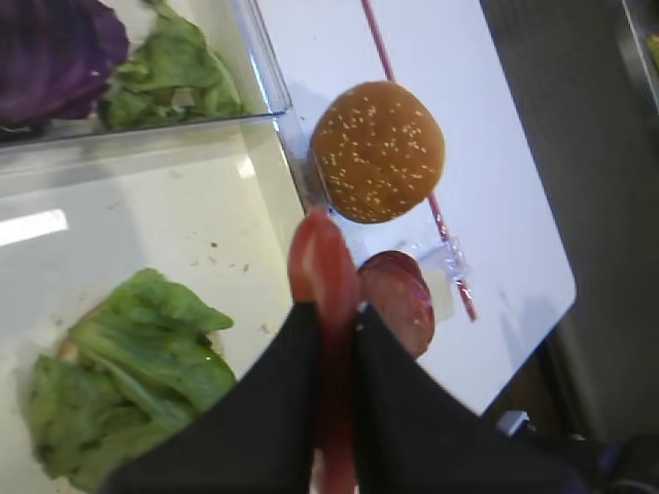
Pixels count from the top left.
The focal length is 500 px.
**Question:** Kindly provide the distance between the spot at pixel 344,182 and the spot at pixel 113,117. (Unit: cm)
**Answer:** ~13.5 centimeters

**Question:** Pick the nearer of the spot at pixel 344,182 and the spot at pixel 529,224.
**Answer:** the spot at pixel 344,182

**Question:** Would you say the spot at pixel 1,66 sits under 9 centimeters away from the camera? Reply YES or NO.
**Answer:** NO

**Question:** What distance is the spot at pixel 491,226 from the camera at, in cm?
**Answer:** ~55.1 centimeters

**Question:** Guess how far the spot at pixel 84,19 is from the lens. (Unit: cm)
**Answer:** ~24.2 centimeters

